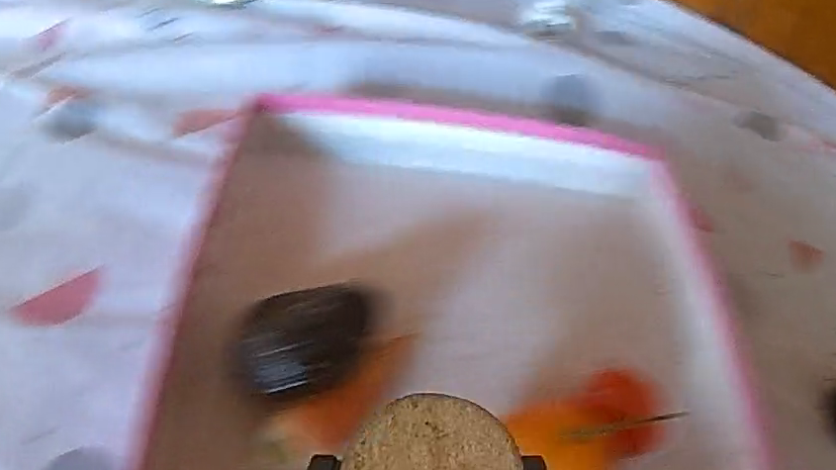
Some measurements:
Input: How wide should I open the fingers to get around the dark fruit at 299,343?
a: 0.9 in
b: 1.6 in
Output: b
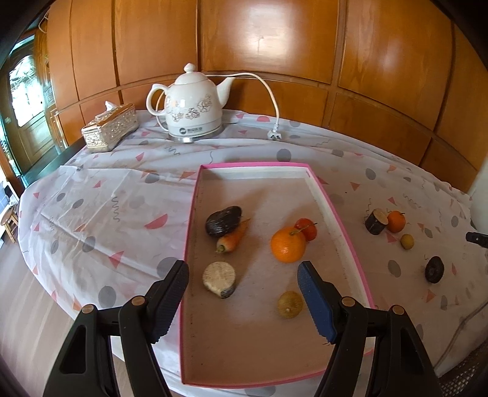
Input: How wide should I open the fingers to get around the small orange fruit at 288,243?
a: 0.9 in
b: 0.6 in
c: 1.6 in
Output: c
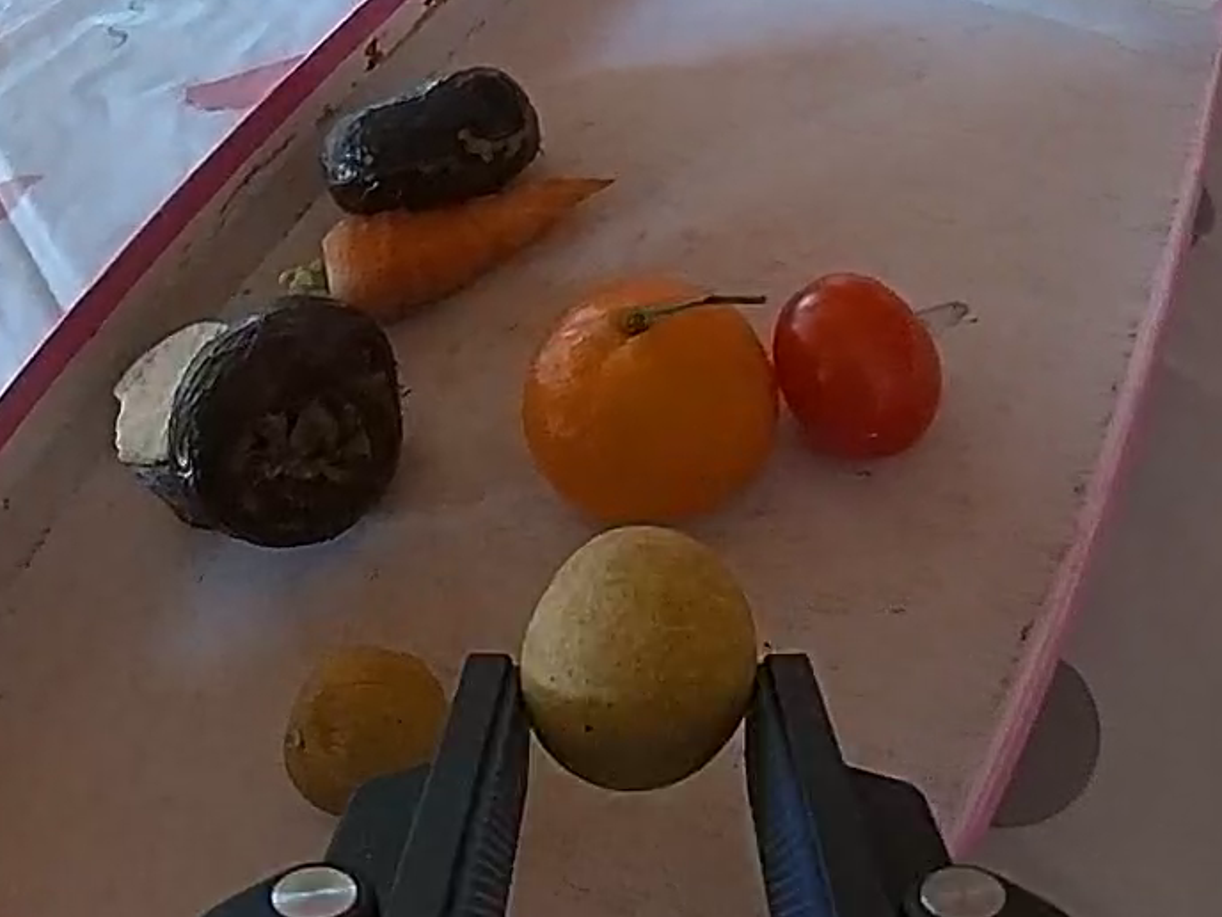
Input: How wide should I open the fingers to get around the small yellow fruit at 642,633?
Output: 1.0 in
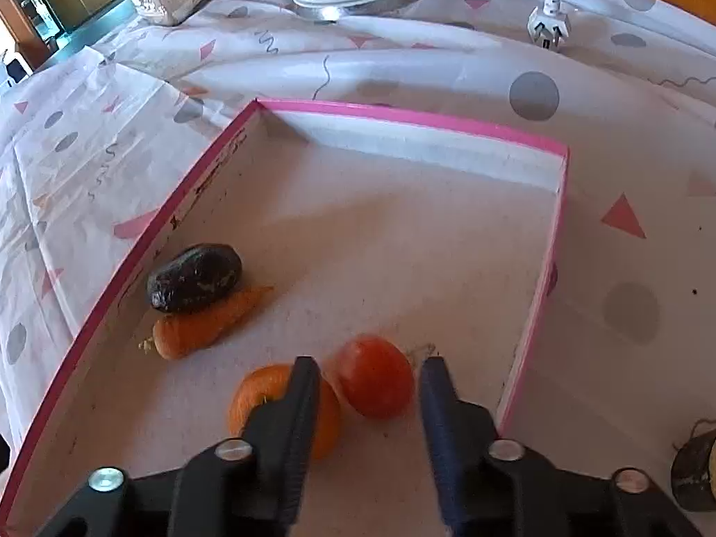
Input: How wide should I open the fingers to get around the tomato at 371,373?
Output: 1.3 in
